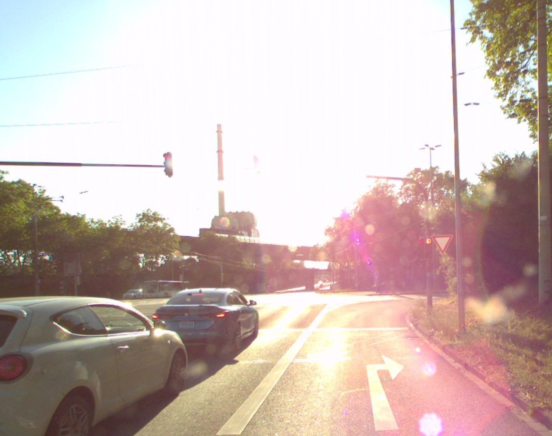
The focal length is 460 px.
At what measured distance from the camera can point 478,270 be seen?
18568 mm

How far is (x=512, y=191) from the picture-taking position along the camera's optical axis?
57.2 feet

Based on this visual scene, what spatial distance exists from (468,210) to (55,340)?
16849 mm

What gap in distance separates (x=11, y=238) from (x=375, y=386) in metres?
73.7

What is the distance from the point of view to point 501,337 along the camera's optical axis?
951 centimetres

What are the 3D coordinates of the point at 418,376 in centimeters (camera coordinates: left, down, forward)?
(-227, 246, 676)

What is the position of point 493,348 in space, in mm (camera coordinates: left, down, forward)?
(-3908, 2283, 7416)

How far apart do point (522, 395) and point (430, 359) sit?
11.5 ft

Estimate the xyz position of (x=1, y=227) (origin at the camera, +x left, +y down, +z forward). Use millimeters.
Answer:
(35525, 1931, 72325)

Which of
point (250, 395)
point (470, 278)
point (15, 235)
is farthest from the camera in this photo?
point (15, 235)

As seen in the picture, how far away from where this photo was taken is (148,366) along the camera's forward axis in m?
5.81

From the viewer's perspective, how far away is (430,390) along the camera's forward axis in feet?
19.2

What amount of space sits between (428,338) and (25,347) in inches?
377

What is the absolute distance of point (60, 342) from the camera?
14.6ft

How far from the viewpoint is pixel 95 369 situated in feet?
15.4

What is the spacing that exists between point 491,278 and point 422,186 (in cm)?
453

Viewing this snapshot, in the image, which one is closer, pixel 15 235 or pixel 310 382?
pixel 310 382

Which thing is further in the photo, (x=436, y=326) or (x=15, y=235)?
(x=15, y=235)

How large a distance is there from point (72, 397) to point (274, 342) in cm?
792

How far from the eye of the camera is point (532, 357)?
7031mm

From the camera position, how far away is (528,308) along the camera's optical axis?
467 inches

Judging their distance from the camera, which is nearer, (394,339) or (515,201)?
(394,339)

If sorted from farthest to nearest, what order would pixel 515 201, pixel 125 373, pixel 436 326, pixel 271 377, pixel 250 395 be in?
1. pixel 515 201
2. pixel 436 326
3. pixel 271 377
4. pixel 250 395
5. pixel 125 373
